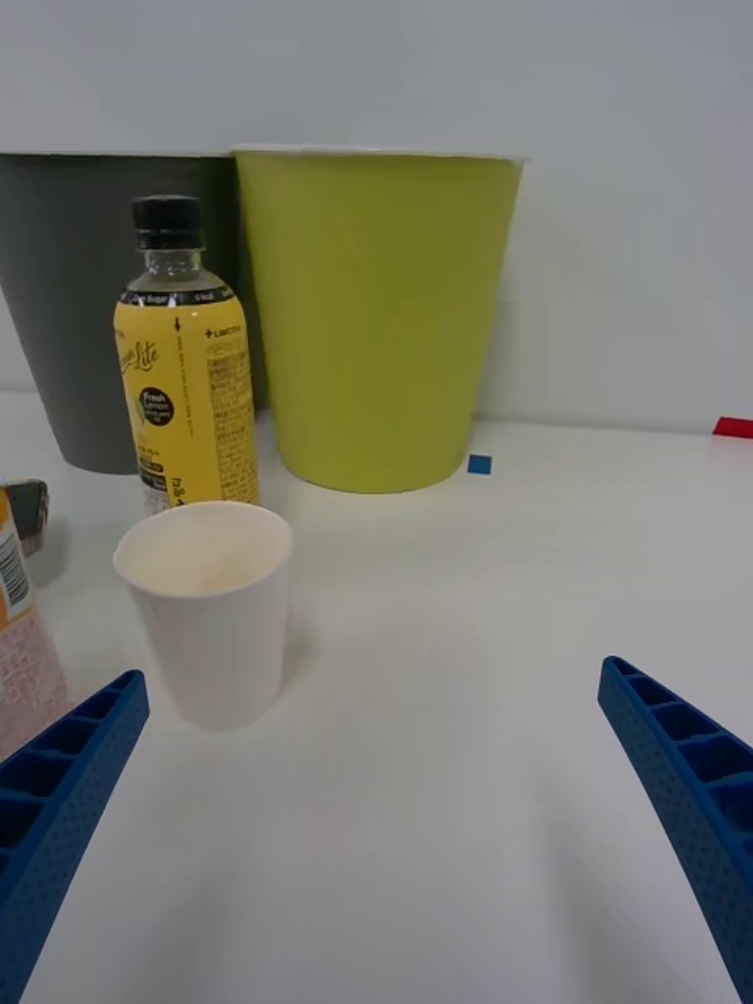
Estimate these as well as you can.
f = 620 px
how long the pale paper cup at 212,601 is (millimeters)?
96
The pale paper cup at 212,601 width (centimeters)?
6
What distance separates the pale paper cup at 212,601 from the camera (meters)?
0.22
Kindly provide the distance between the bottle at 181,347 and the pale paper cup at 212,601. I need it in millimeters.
124
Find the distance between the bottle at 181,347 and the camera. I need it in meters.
0.28
